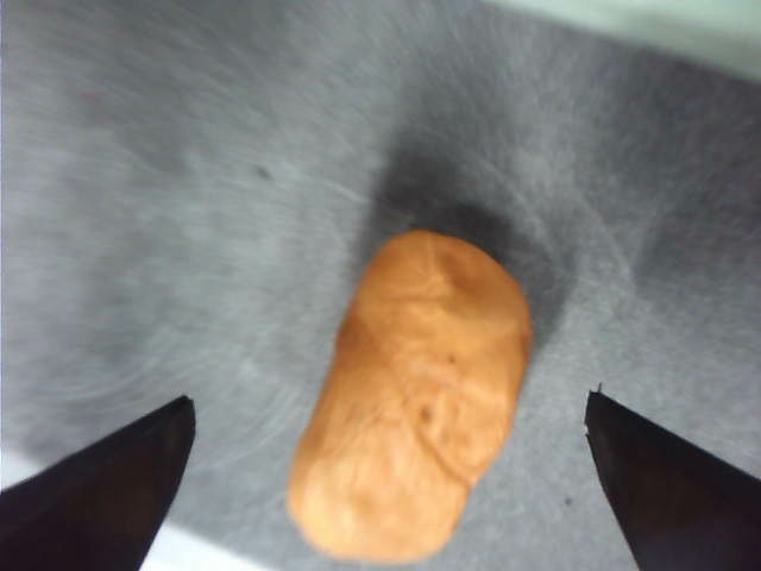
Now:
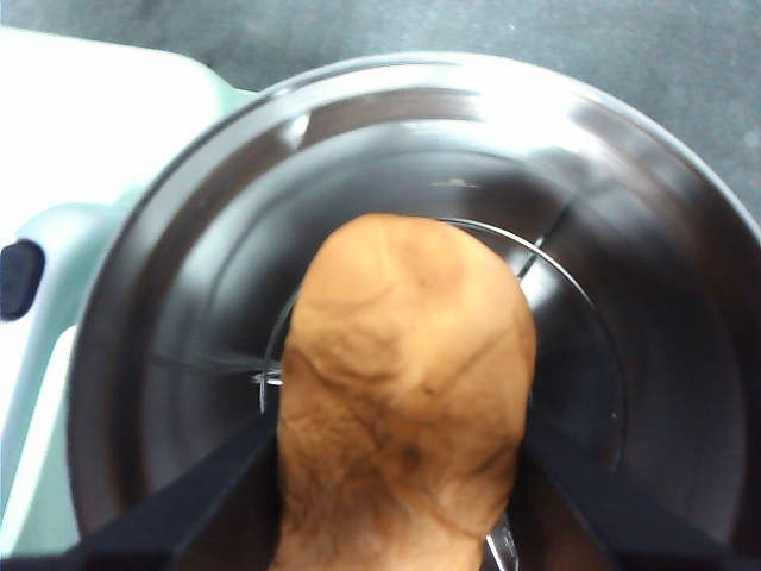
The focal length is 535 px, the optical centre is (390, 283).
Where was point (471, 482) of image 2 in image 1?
moved
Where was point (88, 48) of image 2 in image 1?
out of view
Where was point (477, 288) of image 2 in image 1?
moved
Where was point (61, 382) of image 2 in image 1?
out of view
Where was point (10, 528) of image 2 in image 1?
out of view
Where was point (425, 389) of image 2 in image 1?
moved
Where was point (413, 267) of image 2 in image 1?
moved
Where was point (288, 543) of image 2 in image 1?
moved
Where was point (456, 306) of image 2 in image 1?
moved
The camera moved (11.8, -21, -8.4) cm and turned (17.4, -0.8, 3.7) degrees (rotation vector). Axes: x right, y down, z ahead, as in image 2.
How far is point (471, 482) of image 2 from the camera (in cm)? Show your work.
In image 1: it moved, so can't triangulate
Estimated depth ≈ 9.1 cm
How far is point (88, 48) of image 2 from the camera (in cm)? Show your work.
In image 1: out of view, so can't triangulate
Estimated depth ≈ 19.9 cm
